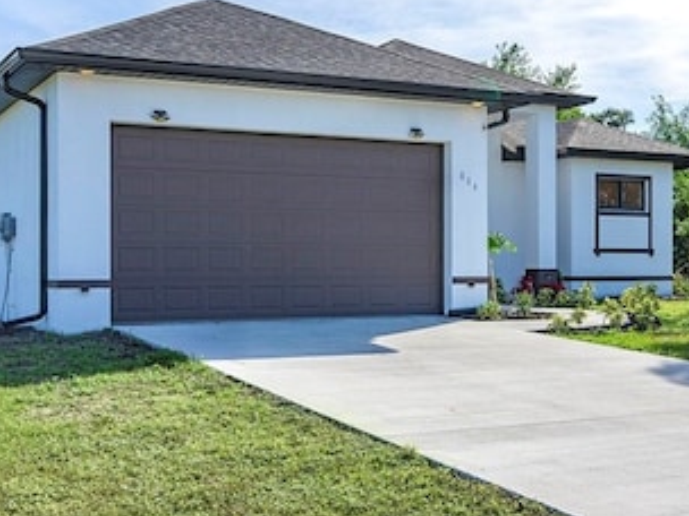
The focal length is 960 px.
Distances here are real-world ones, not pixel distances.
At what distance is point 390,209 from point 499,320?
6.67ft

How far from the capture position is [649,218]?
65.2 feet

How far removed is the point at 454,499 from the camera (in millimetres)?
4795

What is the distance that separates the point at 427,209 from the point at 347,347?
3794 mm

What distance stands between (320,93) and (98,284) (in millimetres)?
3565

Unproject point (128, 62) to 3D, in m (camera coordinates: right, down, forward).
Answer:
(-2.39, -2.17, 10.49)

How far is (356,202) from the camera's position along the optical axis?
1239 centimetres

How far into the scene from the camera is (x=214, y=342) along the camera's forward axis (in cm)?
956

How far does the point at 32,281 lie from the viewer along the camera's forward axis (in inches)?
459

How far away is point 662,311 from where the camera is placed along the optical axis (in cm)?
1439

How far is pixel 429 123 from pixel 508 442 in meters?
7.42

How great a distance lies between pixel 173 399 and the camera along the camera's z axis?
693cm

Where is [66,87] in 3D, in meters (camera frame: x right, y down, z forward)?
(-3.10, -1.91, 10.60)

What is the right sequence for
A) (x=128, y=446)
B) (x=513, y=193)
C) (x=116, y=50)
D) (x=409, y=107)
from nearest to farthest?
(x=128, y=446) < (x=116, y=50) < (x=409, y=107) < (x=513, y=193)

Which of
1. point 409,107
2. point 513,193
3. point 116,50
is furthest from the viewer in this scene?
point 513,193

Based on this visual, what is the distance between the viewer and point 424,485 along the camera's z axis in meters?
4.98

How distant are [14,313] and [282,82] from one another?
4591mm

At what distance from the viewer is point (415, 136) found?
12604mm

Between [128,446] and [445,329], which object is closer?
[128,446]

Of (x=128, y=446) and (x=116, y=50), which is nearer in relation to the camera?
(x=128, y=446)

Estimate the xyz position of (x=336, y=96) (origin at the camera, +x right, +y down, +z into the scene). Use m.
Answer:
(-0.10, -2.05, 12.05)

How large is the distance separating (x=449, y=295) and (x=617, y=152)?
7.62 m
